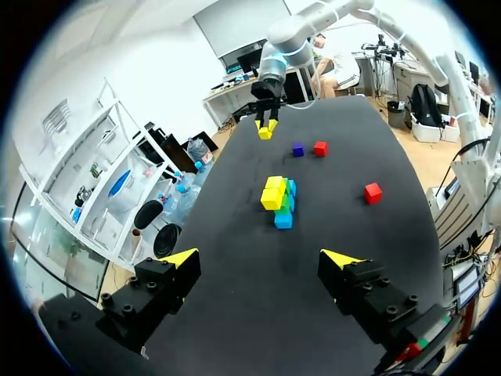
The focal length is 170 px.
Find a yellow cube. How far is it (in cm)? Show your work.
Pixel: (272, 197)
Opposite edges: (261, 198), (282, 198)
Apparent size = 282 - 261 = 21 px
Actual size ~ 4.0 cm
Depth = focal length * actual size / apparent size = 170 * 4.0 / 21 = 32.4 cm
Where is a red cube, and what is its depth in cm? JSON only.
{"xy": [373, 193], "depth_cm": 27.9}
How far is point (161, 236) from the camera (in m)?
1.117
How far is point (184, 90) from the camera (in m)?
2.155
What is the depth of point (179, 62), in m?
1.921
